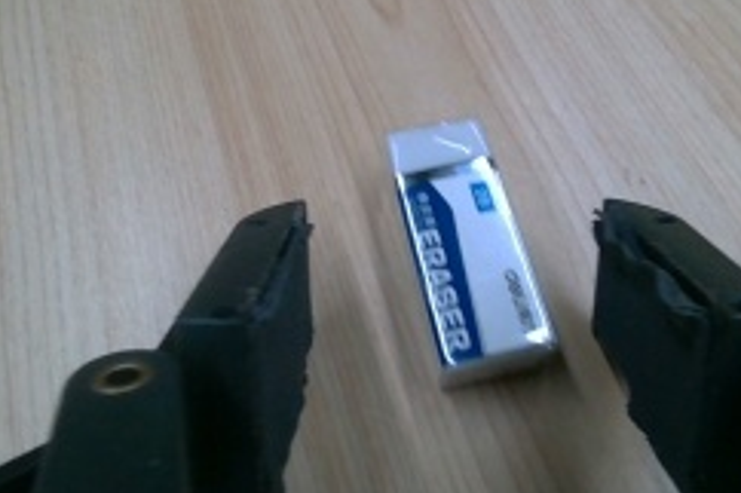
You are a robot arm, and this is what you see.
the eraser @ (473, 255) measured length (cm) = 4.4
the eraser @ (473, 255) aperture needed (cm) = 1.7
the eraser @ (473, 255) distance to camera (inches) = 4.1
